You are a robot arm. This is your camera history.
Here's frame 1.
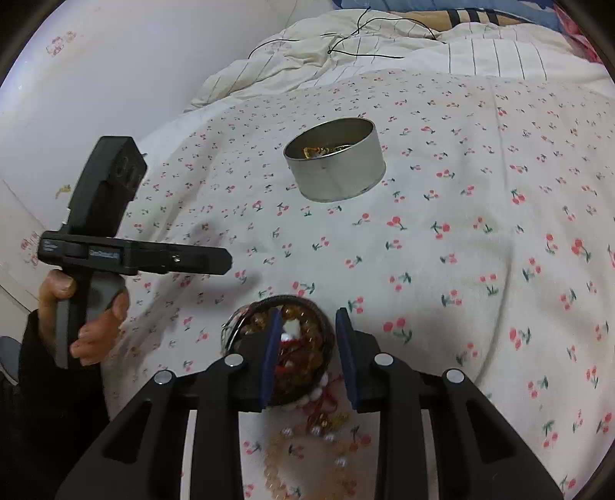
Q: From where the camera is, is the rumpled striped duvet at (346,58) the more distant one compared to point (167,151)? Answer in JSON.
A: {"answer": true}
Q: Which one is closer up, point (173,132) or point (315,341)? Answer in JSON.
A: {"answer": "point (315,341)"}
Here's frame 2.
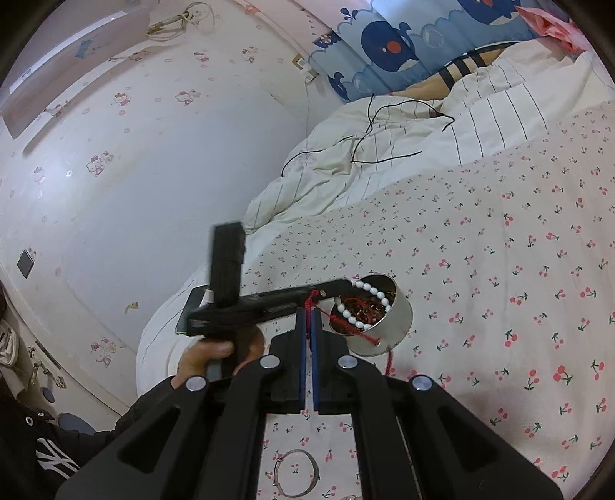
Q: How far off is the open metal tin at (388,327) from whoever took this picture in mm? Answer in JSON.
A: {"answer_mm": 241}
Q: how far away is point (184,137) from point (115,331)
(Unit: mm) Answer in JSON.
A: {"answer_mm": 835}
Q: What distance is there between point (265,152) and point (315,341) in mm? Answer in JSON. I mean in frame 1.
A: {"answer_mm": 299}
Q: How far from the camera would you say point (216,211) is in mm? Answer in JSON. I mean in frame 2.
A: {"answer_mm": 869}
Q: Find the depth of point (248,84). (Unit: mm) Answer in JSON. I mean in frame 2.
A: {"answer_mm": 1001}
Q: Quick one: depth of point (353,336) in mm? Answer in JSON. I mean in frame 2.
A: {"answer_mm": 248}
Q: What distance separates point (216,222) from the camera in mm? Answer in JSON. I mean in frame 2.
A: {"answer_mm": 866}
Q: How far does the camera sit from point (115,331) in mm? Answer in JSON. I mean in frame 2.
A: {"answer_mm": 622}
